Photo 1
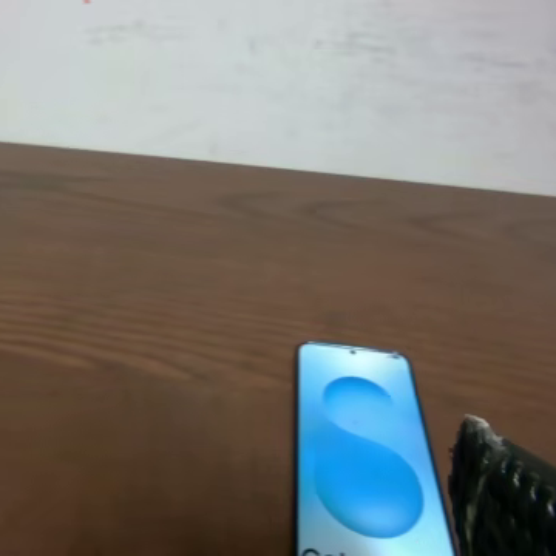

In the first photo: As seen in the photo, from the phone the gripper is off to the left.
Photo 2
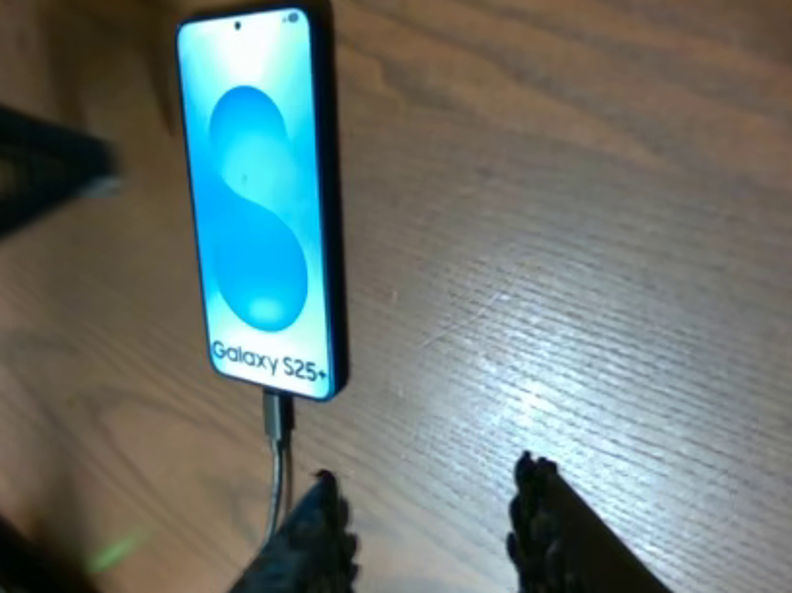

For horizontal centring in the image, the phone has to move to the right.
